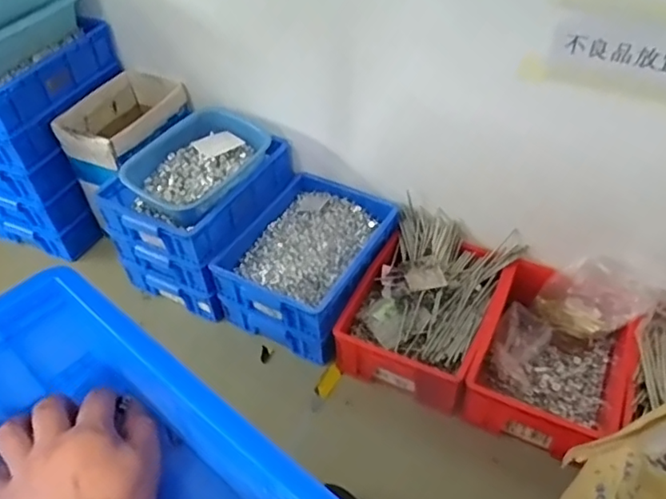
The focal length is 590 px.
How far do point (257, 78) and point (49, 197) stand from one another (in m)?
0.65

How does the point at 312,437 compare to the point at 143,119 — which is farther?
the point at 143,119

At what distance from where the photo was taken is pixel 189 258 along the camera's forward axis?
4.637ft

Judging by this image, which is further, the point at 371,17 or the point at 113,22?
the point at 113,22

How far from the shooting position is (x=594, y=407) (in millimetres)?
1282

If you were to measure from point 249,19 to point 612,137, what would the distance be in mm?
944

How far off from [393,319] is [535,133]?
513mm

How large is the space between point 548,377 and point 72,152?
130.8 cm

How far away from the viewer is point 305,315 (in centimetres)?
133.4

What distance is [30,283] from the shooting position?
1.518 ft

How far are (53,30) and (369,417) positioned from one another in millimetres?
1258

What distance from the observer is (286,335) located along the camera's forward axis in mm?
1424

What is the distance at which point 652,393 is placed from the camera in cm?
117.1

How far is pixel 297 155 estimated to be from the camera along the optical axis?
5.423 ft

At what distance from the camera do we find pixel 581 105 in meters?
1.13

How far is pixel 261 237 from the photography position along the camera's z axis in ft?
5.02

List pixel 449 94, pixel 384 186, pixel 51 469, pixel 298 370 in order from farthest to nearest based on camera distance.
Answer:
pixel 384 186, pixel 298 370, pixel 449 94, pixel 51 469

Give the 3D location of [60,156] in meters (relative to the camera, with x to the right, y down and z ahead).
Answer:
(-0.724, -0.247, 1.620)

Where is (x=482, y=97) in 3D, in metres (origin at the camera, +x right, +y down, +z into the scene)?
(0.320, -0.325, 1.252)

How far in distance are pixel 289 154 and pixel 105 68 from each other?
1.968 feet

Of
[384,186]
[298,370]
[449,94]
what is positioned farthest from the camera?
[384,186]

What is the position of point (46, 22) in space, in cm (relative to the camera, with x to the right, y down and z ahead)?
(-72.2, -57.3, 154.8)

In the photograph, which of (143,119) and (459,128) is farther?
(143,119)
